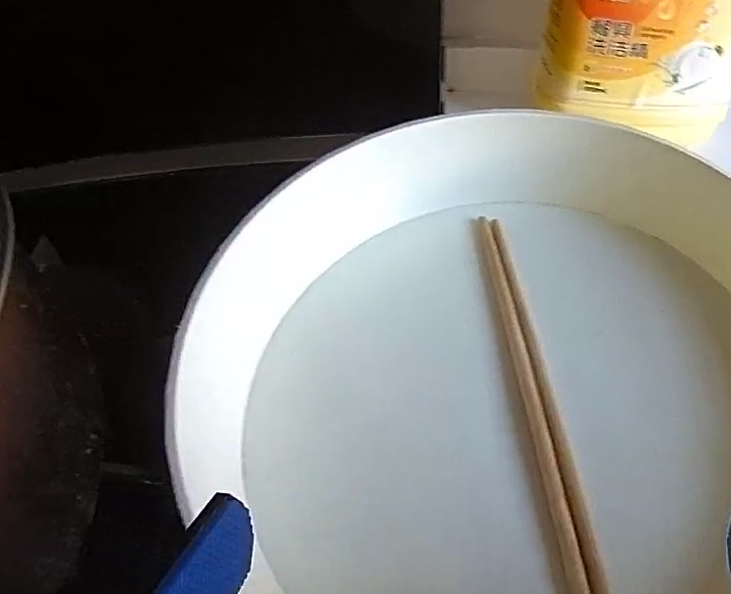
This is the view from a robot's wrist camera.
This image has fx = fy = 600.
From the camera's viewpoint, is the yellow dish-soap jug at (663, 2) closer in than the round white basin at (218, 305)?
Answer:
nope
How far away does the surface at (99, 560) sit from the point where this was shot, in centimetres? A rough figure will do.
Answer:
Approximately 20 cm.
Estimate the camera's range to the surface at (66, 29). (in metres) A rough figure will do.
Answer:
The depth is 0.34 m.
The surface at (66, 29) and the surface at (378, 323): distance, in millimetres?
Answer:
291 mm or so.
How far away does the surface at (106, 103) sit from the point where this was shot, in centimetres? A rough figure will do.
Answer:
Around 39 cm.
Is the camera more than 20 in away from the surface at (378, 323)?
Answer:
nope
